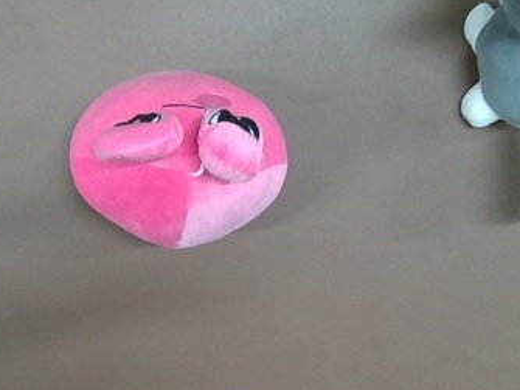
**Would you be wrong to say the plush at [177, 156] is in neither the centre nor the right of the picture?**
no

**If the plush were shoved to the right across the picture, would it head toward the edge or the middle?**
the middle

